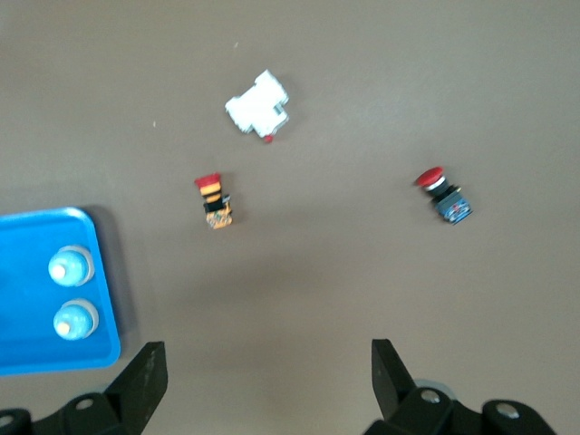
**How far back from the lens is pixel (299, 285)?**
The camera is separated from pixel (299, 285) by 54.6 cm.

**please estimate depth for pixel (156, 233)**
Looking through the camera, pixel (156, 233) is about 55.4 cm away.

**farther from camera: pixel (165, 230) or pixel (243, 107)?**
Of the pair pixel (165, 230) and pixel (243, 107), the one farther out is pixel (165, 230).

